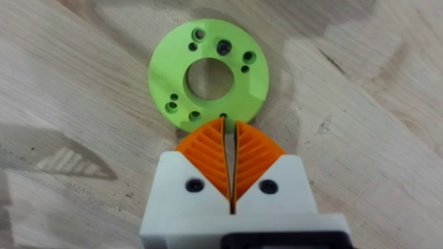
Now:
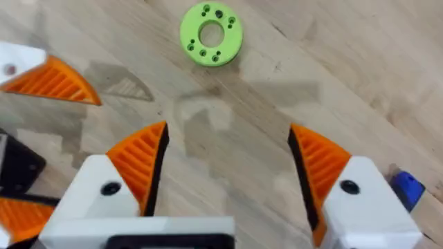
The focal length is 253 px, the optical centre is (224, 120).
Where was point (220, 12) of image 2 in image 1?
[226, 43]
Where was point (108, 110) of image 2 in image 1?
[45, 193]
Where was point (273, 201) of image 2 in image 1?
out of view
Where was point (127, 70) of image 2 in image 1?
[64, 136]
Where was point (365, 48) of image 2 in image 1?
out of view
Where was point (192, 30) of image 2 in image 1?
[172, 75]
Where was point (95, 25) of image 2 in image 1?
out of view
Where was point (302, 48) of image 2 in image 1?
[372, 94]
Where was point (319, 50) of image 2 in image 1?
[400, 97]
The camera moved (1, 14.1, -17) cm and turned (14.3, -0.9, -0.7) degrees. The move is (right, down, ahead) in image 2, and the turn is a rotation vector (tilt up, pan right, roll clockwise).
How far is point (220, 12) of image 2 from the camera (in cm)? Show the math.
In image 1: (226, 43)
Lens distortion: small
Without the rotation = (226, 43) rotated by (-14.3, 0.9, 0.7) degrees = (230, 108)
Disparity in y = 108 − 12 = 96 px
Pixels from centre = 108 − 120 = -12 px
Depth = (focal length × move down − pixels from centre × move ahead) / disparity = (253 × 14.1 − (-12) × (-17)) / 96 = (3567.3 − 204) / 96 = 3363.3 / 96 = 35.0 cm
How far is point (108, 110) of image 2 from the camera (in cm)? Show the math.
In image 1: (45, 193)
Lens distortion: small
Without the rotation = (45, 193) rotated by (-14.3, 0.9, 0.7) degrees = (30, 264)
Disparity in y = 264 − 110 = 154 px
Pixels from centre = 264 − 120 = 144 px
Depth = (focal length × move down − pixels from centre × move ahead) / disparity = (253 × 14.1 − 144 × (-17)) / 154 = (3567.3 − (-2448)) / 154 = 6015.3 / 154 = 39.1 cm
